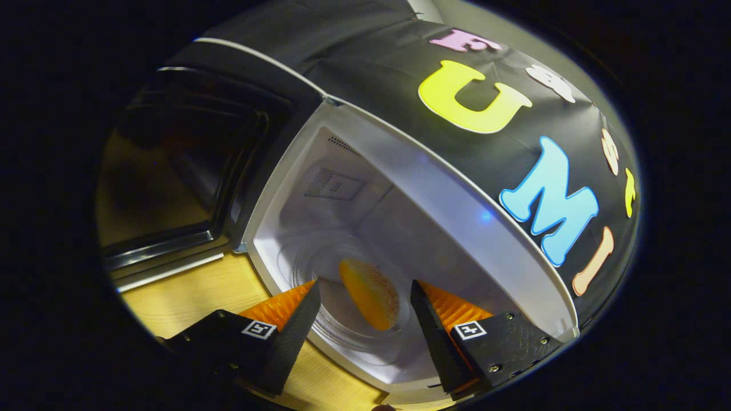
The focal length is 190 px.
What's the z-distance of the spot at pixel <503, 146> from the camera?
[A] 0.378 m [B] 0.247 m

[A]

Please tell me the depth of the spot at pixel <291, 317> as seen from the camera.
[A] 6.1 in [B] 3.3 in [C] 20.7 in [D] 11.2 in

[B]

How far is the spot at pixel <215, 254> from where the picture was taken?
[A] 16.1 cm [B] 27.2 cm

[A]

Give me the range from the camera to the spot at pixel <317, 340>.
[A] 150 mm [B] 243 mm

[A]

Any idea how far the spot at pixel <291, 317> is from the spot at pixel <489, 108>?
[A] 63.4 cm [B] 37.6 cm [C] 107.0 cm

[A]

